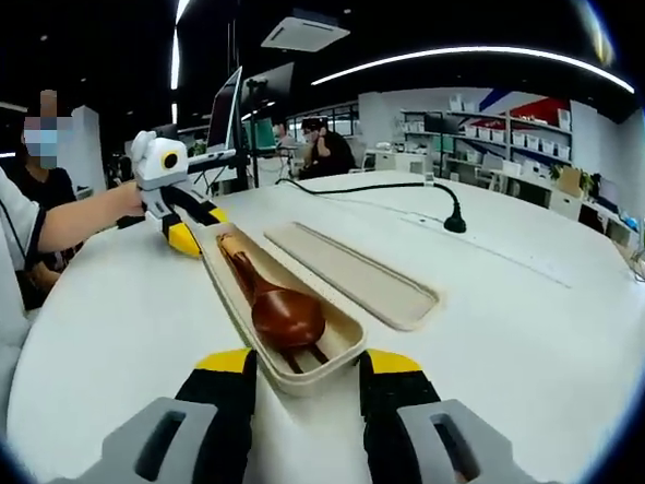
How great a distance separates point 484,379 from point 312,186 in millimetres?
602

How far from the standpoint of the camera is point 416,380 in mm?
72

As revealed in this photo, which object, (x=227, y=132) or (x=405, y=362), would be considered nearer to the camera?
(x=405, y=362)

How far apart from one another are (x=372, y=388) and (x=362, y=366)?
2.4 centimetres

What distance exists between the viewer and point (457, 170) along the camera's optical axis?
13.218 feet

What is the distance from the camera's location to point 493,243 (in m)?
0.265

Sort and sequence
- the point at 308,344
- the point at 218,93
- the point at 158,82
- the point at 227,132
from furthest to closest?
1. the point at 158,82
2. the point at 218,93
3. the point at 227,132
4. the point at 308,344

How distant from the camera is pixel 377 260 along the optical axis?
226 mm

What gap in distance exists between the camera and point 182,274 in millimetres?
214

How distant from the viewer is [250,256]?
21.0 centimetres

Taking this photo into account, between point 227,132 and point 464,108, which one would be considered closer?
point 227,132

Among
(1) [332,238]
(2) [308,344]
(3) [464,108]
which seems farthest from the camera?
(3) [464,108]

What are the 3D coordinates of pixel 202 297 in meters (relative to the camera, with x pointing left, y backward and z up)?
(0.106, -0.180, -0.049)

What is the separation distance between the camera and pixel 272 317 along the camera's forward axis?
0.116 m

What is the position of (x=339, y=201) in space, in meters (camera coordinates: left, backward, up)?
(-0.036, -0.466, 0.083)

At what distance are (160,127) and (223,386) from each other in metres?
4.311

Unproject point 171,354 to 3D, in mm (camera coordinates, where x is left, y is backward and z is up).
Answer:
(101, -118, -76)

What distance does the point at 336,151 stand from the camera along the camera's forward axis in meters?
2.324

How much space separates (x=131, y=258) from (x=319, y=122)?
2498 millimetres

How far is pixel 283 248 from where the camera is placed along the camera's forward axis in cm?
27.0

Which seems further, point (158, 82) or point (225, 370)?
point (158, 82)

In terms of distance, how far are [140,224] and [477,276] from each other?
62.1 cm

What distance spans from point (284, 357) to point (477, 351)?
12.5 centimetres
